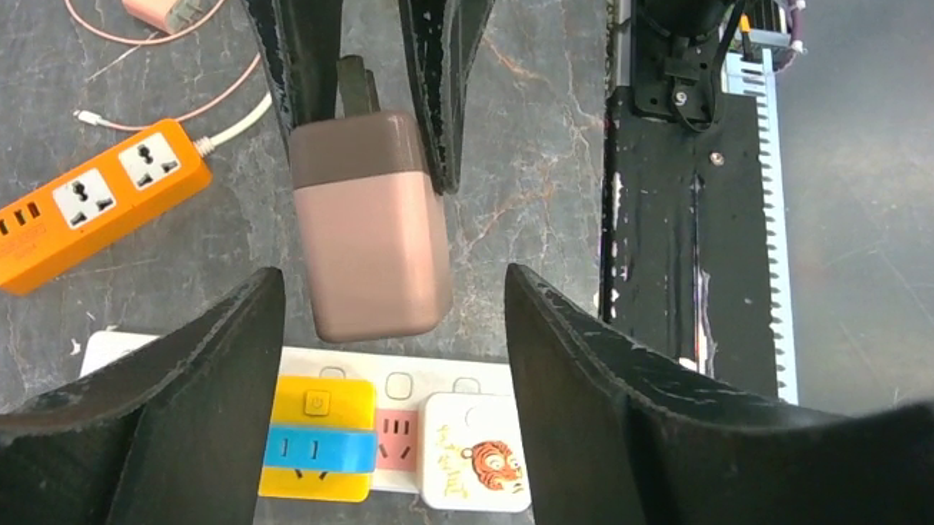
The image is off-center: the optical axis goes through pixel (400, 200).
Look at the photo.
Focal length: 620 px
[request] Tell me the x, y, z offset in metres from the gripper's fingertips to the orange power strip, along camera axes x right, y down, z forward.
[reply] (-0.238, 0.006, 0.260)
